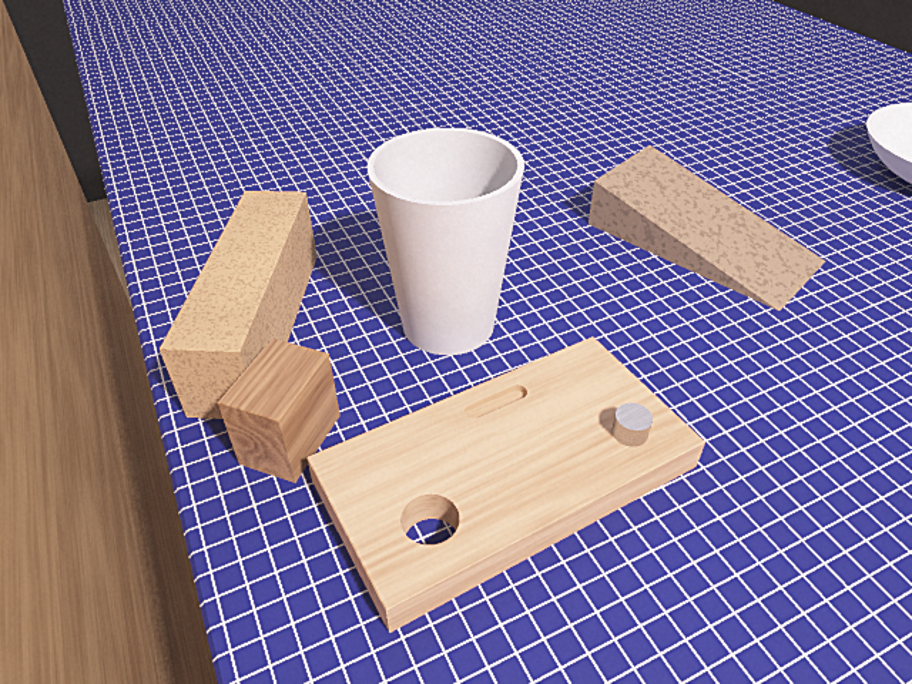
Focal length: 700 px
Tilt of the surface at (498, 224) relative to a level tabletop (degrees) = 83
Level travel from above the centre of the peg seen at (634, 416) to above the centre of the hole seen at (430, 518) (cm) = 10.0
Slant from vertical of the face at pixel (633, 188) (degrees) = 76
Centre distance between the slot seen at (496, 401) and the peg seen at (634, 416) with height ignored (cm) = 6.3
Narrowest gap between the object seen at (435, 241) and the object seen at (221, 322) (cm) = 5.7
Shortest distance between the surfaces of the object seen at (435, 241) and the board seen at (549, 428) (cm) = 3.7
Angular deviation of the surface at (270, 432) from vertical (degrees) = 0
